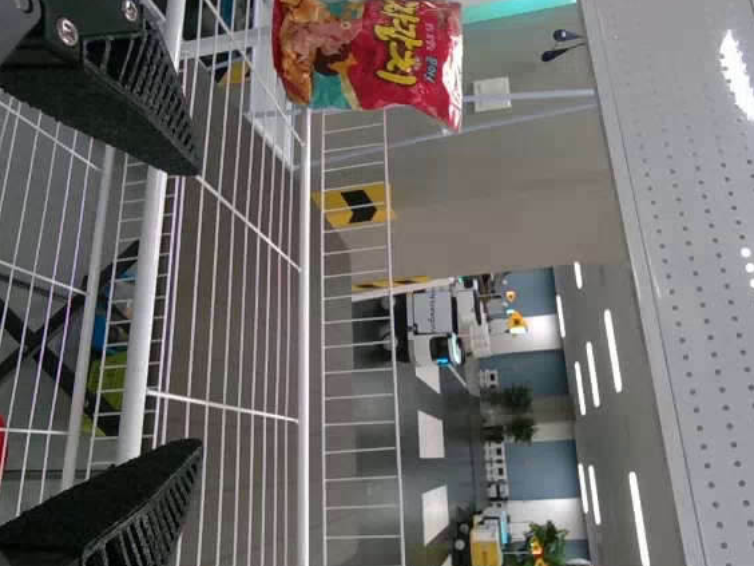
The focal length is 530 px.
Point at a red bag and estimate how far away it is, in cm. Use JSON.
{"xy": [376, 52], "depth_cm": 55.6}
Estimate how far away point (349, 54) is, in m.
0.562
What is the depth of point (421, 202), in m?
1.708
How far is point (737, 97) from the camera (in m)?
0.548
